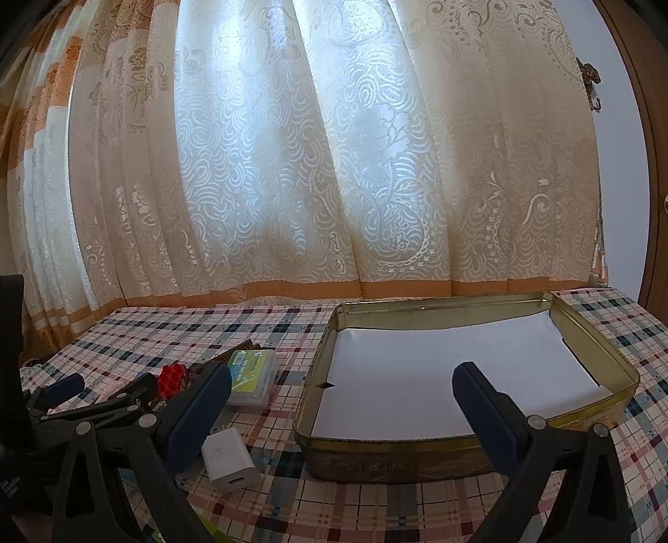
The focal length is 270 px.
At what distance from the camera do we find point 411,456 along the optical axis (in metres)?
0.13

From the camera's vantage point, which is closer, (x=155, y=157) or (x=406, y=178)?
(x=406, y=178)

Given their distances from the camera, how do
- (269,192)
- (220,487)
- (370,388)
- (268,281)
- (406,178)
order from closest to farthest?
(220,487) < (370,388) < (406,178) < (269,192) < (268,281)

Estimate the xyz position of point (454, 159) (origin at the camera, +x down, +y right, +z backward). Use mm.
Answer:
(-169, 177, -344)

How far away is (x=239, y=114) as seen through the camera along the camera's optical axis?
39.6 cm

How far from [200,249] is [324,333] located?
12.39 inches

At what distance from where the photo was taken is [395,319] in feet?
1.03

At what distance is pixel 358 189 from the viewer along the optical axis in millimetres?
380

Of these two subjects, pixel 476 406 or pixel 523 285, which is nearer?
pixel 476 406

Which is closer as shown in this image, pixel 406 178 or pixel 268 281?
pixel 406 178

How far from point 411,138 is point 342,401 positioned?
1.090ft

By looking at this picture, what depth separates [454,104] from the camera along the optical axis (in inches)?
12.18

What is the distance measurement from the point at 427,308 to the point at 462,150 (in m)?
0.24

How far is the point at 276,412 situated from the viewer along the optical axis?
22.1cm

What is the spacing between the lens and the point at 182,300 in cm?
49.8

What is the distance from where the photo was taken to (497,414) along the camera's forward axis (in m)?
0.06

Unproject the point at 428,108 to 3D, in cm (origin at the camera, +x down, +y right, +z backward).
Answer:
(-24.0, 13.6, -32.2)

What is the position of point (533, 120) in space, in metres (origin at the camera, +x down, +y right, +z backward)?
(-0.235, 0.296, -0.271)

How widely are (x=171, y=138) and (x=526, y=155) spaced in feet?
1.89

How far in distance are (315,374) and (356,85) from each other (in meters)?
0.37

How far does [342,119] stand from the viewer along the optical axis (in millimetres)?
347

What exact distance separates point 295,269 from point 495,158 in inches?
14.35

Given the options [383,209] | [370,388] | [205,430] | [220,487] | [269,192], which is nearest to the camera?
[205,430]
